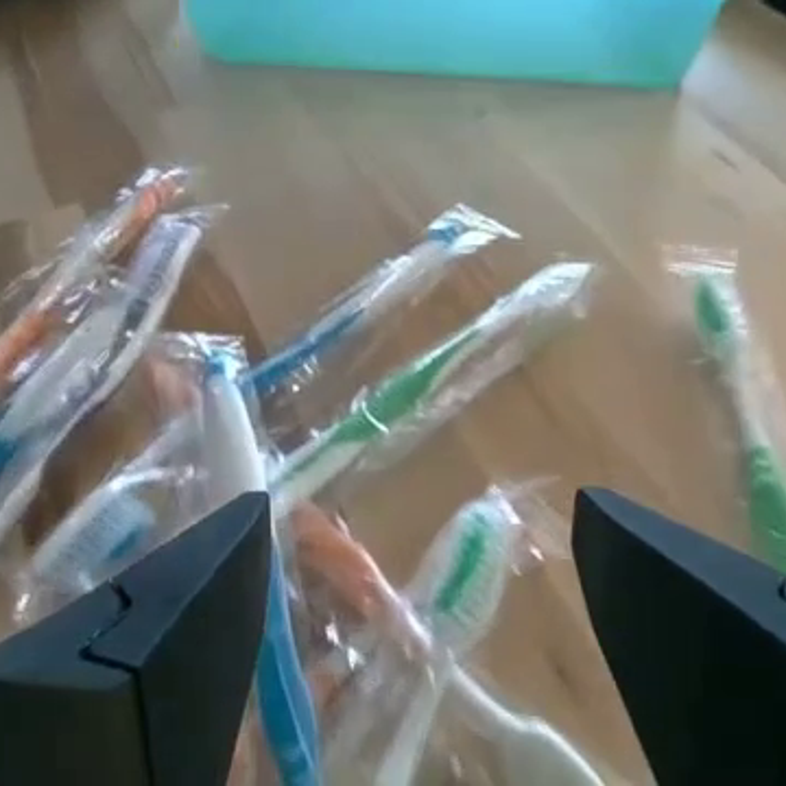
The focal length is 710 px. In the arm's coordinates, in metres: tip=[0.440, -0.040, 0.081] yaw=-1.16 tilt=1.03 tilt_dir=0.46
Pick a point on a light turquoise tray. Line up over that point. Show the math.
Light turquoise tray: pixel (608, 42)
Spot straight below the gripper: (441, 675)
Gap right in the picture ~ 0.089 m
Gap up in the picture ~ 0.257 m
Picture right, in the arm's axes = (cos(yaw), sin(yaw)) = (cos(-1.16), sin(-1.16)) = (0.399, -0.917)
Picture up, in the arm's axes = (-sin(yaw), cos(yaw)) = (0.917, 0.399)
Move = gap right * picture right + gap up * picture up = 0.089 * (0.399, -0.917) + 0.257 * (0.917, 0.399) = (0.271, 0.021) m
Goal = tip + move = (0.440, -0.040) + (0.271, 0.021) = (0.711, -0.019) m
Length of the move = sqrt(0.271**2 + 0.021**2) = 0.272 m
Lined up already (within 0.02 m)? 0.272 >= 0.02, so no
